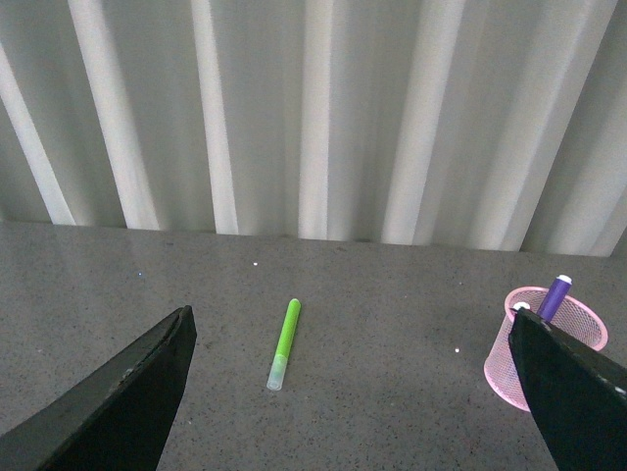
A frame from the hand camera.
Input: The purple pen seen at (560,287): still ahead of the fingertips after they advance 12 inches in the direction they face? True or false?
Output: False.
Input: For alignment with the purple pen seen at (560,287), what lateral step should the arm take, in inches?
Output: The lateral move that lines the hand up with the purple pen seen at (560,287) is 7.6 inches to the right.
